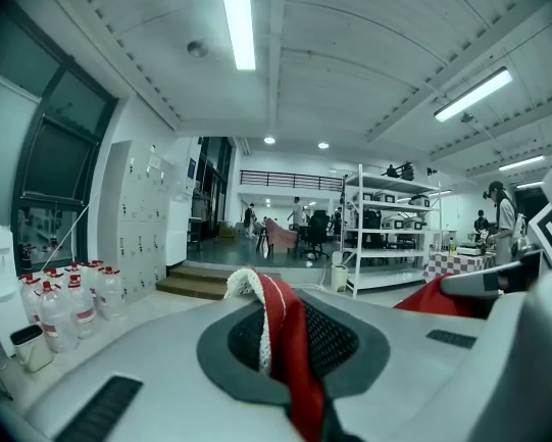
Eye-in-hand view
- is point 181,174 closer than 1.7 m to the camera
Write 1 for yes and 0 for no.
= 0
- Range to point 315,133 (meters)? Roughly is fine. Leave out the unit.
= 2.6
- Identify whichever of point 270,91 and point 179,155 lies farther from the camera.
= point 179,155
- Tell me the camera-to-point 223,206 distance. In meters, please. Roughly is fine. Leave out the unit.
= 5.4
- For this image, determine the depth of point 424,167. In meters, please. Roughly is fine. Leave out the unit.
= 2.7
